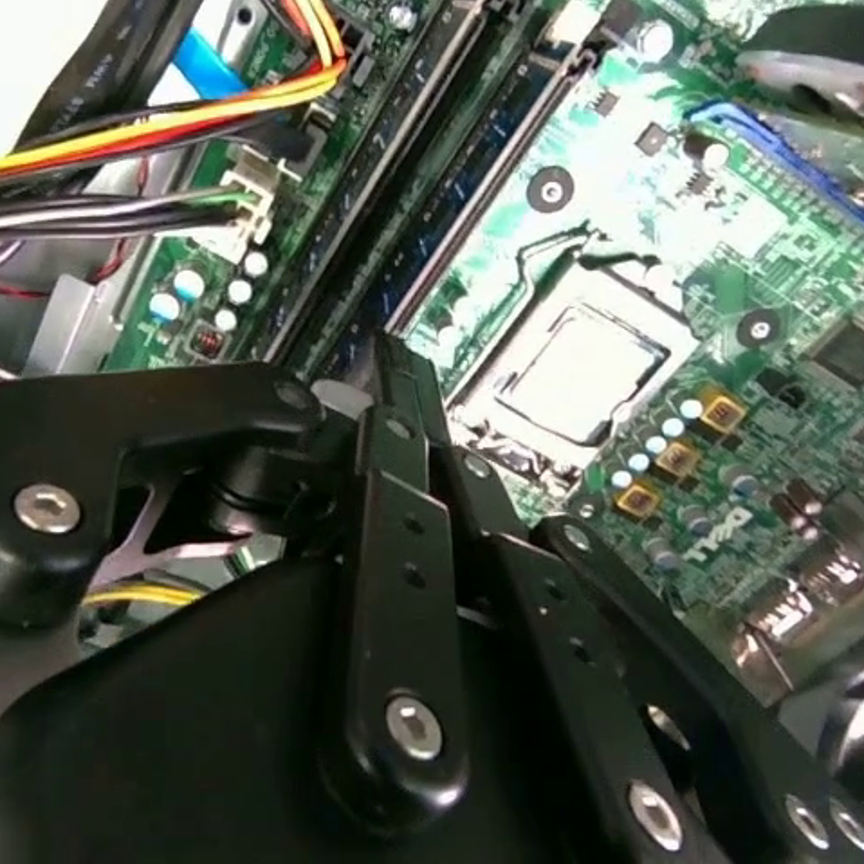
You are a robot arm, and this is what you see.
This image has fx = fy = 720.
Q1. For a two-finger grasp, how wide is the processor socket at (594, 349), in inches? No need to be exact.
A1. 2 inches

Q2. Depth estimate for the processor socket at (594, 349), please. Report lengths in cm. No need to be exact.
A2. 20 centimetres

